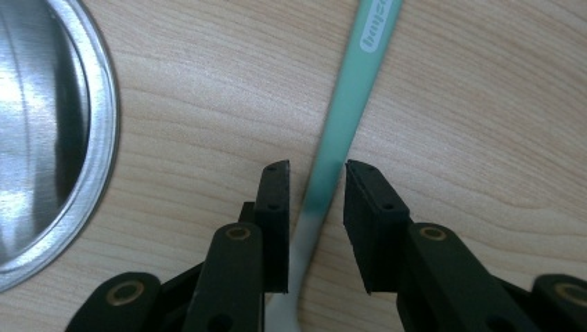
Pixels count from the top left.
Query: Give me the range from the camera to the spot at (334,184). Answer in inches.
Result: 4.7 in.
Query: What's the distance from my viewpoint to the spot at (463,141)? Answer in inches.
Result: About 4.8 in.
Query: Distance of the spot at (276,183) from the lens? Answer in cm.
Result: 8.3 cm or so.
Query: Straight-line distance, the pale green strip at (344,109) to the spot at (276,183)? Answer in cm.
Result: Roughly 4.9 cm in a straight line.
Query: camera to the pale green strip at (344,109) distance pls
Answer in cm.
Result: 11.6 cm from the camera.
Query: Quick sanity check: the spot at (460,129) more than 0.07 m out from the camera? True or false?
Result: true
